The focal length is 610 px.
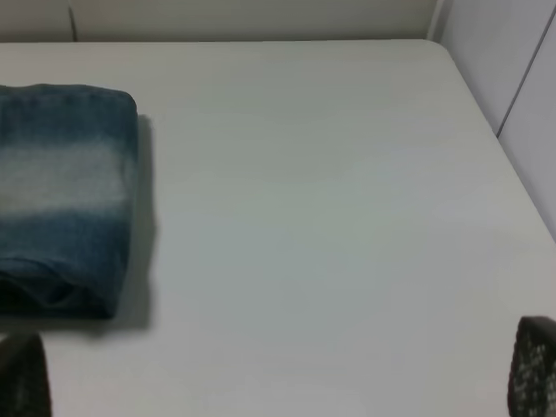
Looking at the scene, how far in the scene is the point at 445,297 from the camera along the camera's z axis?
0.454 metres

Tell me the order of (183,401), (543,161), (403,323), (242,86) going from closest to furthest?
(183,401) → (403,323) → (543,161) → (242,86)

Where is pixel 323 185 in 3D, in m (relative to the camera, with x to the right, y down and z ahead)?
(0.039, -0.020, 0.527)

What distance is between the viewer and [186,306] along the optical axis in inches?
16.92

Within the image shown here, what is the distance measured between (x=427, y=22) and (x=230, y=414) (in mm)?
520

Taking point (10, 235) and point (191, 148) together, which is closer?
point (10, 235)

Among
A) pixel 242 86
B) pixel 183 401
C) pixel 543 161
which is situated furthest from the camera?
pixel 242 86

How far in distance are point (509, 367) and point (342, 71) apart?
35.4 centimetres

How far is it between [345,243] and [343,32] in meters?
0.320

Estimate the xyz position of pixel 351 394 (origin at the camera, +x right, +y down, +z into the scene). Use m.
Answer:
(0.047, 0.119, 0.393)

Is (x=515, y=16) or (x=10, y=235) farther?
(x=515, y=16)

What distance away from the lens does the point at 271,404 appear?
15.13 inches

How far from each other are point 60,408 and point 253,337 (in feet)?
0.422

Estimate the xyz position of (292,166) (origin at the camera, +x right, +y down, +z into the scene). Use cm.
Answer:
(1.3, -3.7, 54.1)

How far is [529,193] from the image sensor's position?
1.824 feet

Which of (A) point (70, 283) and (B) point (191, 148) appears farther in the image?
(B) point (191, 148)

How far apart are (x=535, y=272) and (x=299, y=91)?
282 millimetres

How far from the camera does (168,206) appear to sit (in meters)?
0.496

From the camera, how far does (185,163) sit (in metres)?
0.532

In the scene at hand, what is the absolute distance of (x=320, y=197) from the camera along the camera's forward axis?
51.7 cm

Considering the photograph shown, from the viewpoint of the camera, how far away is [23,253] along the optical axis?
0.388 meters

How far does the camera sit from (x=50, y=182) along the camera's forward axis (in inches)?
18.27

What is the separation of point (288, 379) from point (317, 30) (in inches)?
17.18
